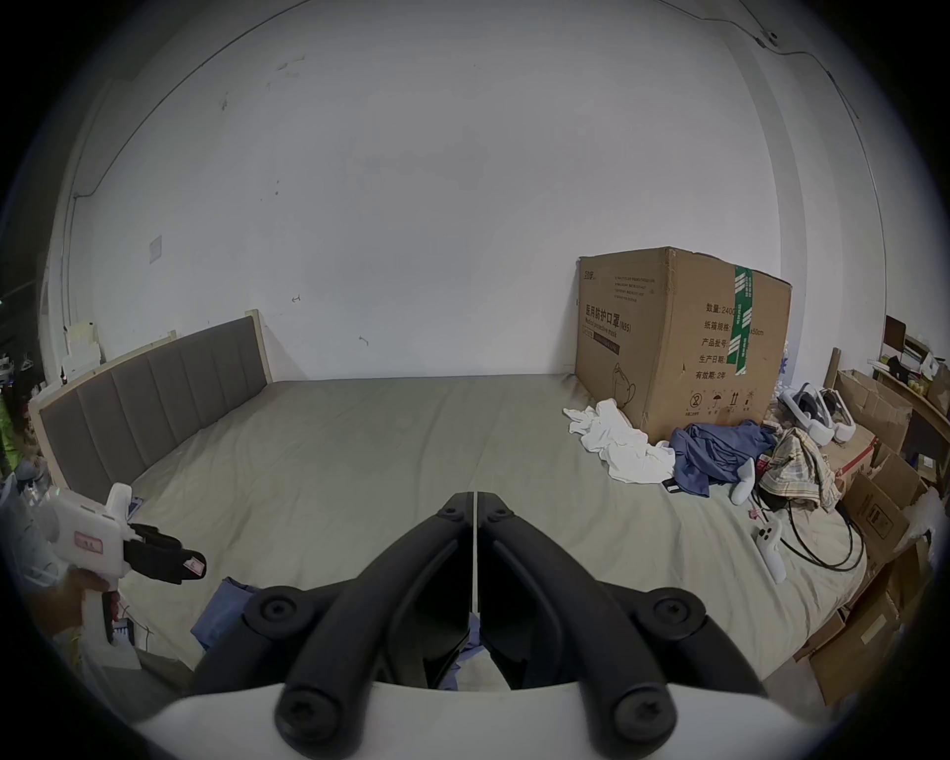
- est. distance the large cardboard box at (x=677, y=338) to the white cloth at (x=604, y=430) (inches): 11.6
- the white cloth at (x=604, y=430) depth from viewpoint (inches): 26.3
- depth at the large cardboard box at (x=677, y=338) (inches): 20.5
